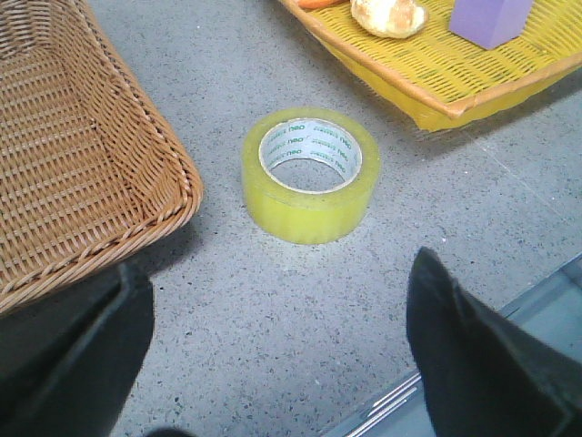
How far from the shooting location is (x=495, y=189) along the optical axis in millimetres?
402

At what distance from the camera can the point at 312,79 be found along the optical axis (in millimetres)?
481

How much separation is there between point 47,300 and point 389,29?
42.3cm

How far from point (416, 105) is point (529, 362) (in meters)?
0.328

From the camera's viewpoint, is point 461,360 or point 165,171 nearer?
point 461,360

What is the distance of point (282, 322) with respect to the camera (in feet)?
1.035

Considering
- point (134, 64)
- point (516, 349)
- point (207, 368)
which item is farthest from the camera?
point (134, 64)

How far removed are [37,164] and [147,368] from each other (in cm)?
19.5

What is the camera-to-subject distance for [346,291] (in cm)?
33.3

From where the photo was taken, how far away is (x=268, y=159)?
387 mm

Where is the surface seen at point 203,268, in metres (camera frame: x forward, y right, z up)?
(0.338, -0.067, -0.053)

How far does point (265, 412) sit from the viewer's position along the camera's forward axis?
0.917 ft

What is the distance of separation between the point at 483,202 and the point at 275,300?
0.204 m

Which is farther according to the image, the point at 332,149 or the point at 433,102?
the point at 332,149

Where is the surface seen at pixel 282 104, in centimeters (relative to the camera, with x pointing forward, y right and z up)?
(45.7, -1.0, 9.6)

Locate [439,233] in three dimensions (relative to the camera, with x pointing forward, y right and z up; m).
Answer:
(0.370, 0.122, -0.029)

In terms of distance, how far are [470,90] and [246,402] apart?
0.367 metres

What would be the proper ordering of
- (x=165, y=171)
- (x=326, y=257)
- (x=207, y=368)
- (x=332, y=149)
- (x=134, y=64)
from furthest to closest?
(x=134, y=64) > (x=332, y=149) > (x=326, y=257) > (x=165, y=171) > (x=207, y=368)

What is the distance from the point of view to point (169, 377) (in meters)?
0.289

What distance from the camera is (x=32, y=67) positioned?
44.0 centimetres

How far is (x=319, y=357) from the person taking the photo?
302 mm

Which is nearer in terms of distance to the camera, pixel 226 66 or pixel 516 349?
pixel 516 349

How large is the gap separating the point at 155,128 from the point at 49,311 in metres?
0.265
